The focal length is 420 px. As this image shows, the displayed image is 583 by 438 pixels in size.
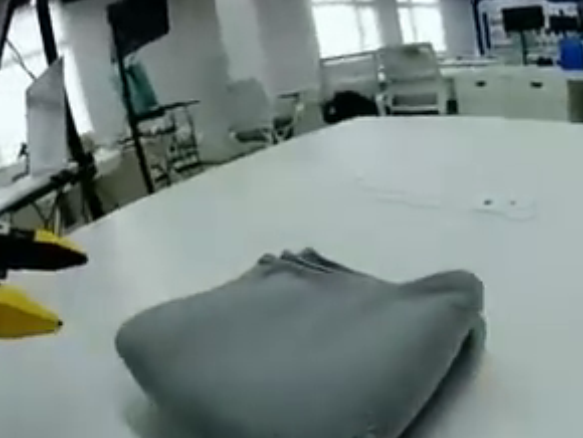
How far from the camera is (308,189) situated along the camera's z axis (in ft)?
2.173

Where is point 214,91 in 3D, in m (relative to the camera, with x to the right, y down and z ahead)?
(-0.987, -1.627, 5.194)

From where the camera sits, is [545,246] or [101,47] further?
[101,47]

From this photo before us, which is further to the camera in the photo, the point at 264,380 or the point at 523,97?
the point at 523,97

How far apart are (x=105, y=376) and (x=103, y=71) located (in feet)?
17.056

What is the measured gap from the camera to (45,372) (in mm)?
335

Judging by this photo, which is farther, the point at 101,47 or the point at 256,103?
the point at 101,47

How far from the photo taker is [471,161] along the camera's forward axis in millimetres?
643

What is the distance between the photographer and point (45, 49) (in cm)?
88.7

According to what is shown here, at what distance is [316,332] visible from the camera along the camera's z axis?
0.750ft

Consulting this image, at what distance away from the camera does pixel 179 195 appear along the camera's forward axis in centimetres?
83.5

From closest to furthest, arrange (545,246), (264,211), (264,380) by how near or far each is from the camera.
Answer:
(264,380) → (545,246) → (264,211)

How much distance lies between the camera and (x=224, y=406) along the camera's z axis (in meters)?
0.188

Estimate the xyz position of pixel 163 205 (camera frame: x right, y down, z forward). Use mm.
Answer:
(-242, -29, 789)

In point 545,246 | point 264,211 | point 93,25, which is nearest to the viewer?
point 545,246

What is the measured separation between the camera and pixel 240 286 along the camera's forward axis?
0.305 metres

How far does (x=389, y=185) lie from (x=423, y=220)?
0.152 meters

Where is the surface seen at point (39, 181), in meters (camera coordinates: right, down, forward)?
(-0.553, -0.100, 0.820)

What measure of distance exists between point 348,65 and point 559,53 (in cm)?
170.4

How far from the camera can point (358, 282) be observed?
275 mm

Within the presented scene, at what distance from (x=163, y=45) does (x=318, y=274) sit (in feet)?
17.226

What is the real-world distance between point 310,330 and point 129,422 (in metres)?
0.146

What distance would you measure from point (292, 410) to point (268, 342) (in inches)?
2.30
